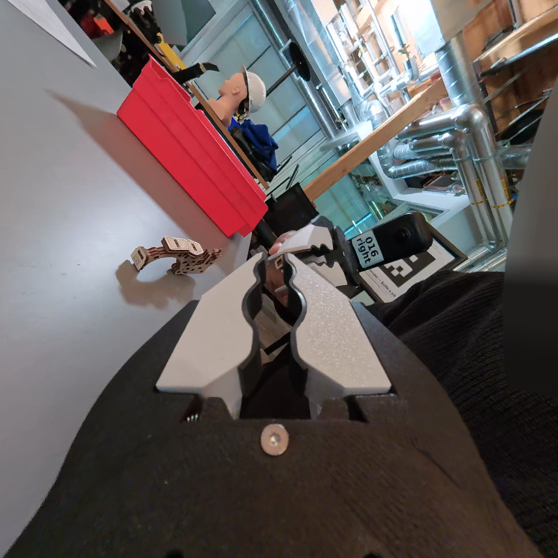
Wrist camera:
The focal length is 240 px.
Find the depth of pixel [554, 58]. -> approximately 2089 mm
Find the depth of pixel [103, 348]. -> approximately 142 mm
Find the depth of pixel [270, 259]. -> approximately 177 mm
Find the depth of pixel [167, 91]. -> approximately 363 mm
